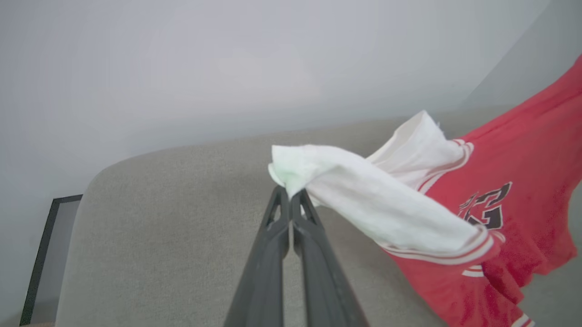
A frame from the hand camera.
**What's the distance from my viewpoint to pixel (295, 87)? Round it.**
Approximately 47 cm.

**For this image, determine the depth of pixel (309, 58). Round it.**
Roughly 42 cm from the viewpoint.

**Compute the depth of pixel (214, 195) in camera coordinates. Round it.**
Somewhere near 35 cm.

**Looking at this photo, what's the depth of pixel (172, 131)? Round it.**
It's 51 cm away.

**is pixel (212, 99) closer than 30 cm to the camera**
No

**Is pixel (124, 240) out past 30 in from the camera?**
No

